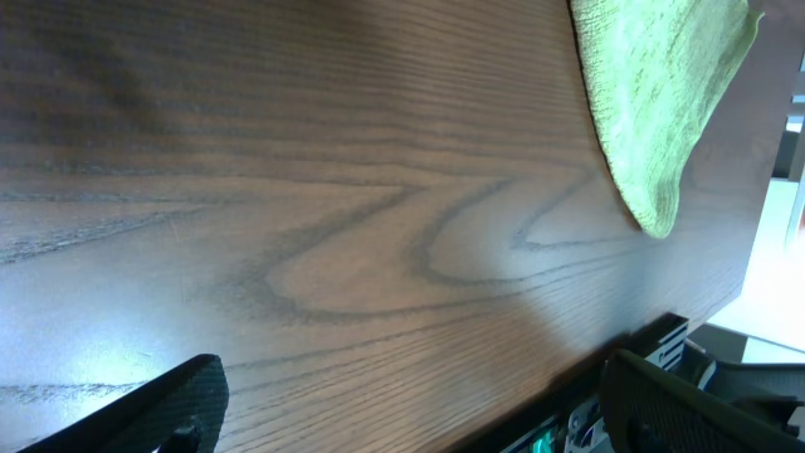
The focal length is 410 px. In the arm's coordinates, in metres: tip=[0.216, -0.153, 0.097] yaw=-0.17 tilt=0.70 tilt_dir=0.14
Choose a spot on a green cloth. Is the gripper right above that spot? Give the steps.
Green cloth: at (663, 49)
Where the gripper would land: (247, 253)
Error right in the picture ≈ 0.376 m
Error up in the picture ≈ 0.120 m
Picture right, in the arm's axes = (cos(yaw), sin(yaw)) = (cos(-0.17), sin(-0.17)) = (0.986, -0.169)
Picture up, in the arm's axes = (-sin(yaw), cos(yaw)) = (0.169, 0.986)
Move = error right * picture right + error up * picture up = 0.376 * (0.986, -0.169) + 0.120 * (0.169, 0.986) = (0.391, 0.055) m
Target = tip + move = (0.216, -0.153) + (0.391, 0.055) = (0.607, -0.098) m
Length of the move = sqrt(0.391^2 + 0.055^2) = 0.395 m
Lined up (within 0.02 m)? 0.395 >= 0.02, so no
